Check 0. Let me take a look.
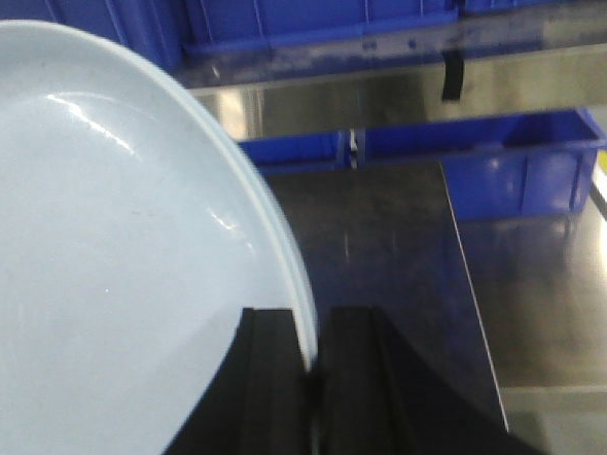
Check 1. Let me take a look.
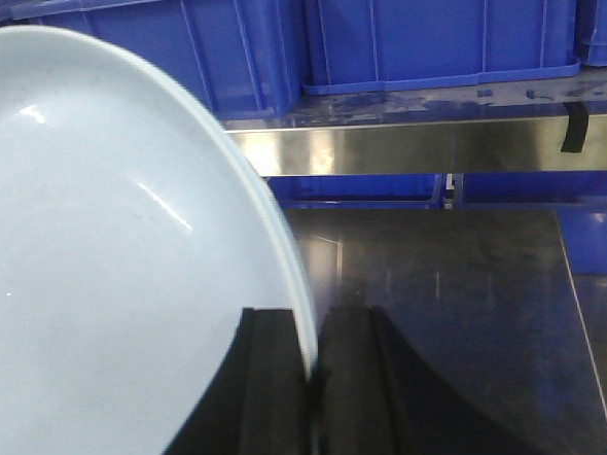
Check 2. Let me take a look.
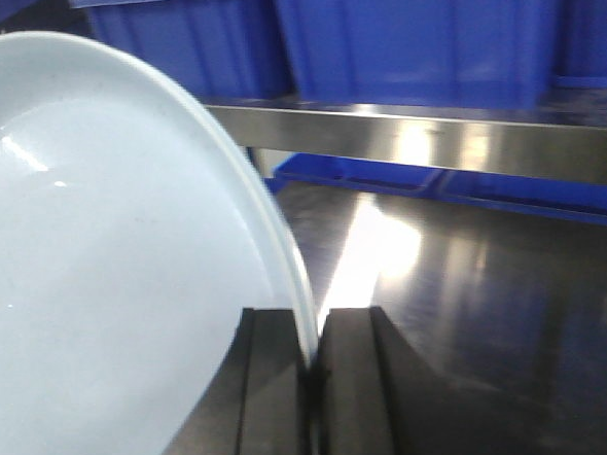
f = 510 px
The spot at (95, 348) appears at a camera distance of 18 cm.
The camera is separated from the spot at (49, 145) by 18 cm.
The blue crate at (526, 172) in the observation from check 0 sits 101 cm from the camera.
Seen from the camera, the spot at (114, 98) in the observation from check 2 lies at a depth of 16 cm.
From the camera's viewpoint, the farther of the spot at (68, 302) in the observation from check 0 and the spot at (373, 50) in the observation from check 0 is the spot at (373, 50) in the observation from check 0.
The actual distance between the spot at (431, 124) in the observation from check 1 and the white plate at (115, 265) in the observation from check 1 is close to 42 cm.
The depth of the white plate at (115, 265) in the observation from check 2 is 17 cm.
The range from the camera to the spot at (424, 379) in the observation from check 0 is 9 cm.
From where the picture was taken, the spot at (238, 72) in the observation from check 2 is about 68 cm away.
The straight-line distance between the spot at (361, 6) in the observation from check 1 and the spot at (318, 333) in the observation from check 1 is 62 cm.
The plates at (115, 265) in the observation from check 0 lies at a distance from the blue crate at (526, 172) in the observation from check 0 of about 100 cm.
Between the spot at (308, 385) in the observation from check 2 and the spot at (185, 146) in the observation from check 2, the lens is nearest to the spot at (308, 385) in the observation from check 2.
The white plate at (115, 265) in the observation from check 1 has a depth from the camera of 16 cm.
